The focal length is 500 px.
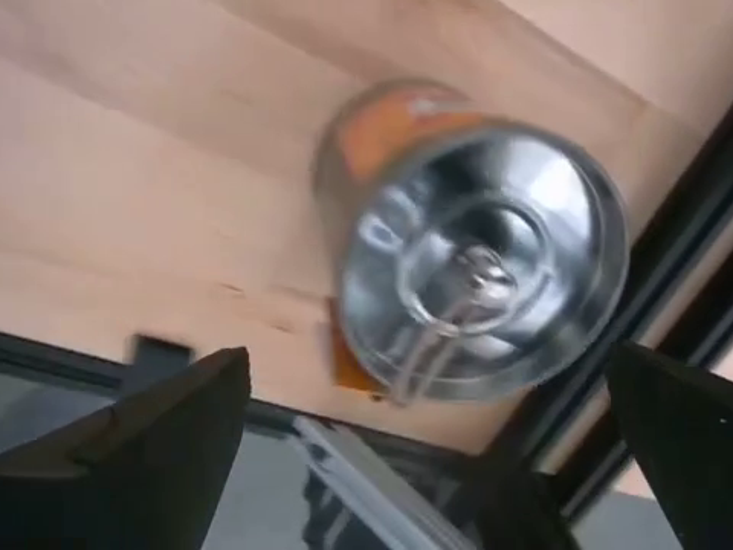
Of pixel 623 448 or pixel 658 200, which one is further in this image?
pixel 623 448

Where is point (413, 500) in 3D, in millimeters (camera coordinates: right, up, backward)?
(22, -107, -233)

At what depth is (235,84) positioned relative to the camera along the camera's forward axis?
0.172 m

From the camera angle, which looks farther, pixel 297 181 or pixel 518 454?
pixel 518 454

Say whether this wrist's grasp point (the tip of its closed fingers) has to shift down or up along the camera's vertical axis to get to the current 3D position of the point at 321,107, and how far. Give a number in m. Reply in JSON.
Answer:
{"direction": "up", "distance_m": 0.080}

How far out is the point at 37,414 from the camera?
0.222 m

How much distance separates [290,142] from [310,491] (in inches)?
7.40

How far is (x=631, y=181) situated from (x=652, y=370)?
0.151 metres

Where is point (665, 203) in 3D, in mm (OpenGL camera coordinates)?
(136, 32, -218)

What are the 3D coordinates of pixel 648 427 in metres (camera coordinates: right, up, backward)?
(0.052, -0.028, -0.088)

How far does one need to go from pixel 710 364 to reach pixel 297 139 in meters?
0.237

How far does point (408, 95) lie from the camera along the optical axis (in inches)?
6.65

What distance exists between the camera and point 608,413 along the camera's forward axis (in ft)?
0.871

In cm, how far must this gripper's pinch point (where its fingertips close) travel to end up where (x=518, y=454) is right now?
18.5

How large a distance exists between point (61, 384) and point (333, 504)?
0.501 feet

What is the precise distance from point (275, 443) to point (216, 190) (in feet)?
0.438

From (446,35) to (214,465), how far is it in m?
0.156

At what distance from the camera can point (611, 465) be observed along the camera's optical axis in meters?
0.264

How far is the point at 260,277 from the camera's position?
20.7cm

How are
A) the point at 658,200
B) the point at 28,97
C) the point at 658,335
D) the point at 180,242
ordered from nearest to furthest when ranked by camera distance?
the point at 28,97 < the point at 180,242 < the point at 658,200 < the point at 658,335

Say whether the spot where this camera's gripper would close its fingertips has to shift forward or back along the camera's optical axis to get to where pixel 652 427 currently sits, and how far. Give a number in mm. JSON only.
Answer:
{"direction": "back", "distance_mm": 22}

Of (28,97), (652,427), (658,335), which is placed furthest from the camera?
(658,335)

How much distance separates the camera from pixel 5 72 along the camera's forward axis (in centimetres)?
16.1

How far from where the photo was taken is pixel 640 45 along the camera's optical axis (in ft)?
0.604

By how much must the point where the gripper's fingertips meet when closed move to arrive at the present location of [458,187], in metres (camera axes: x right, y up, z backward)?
(0.007, 0.040, -0.010)

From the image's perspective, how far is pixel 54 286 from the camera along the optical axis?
0.644 feet
